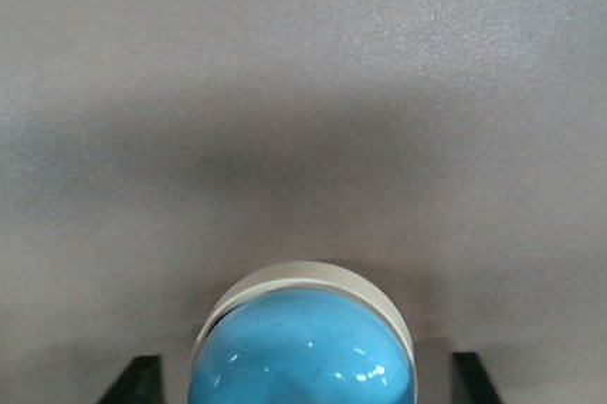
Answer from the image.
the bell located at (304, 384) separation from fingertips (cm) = 4.3
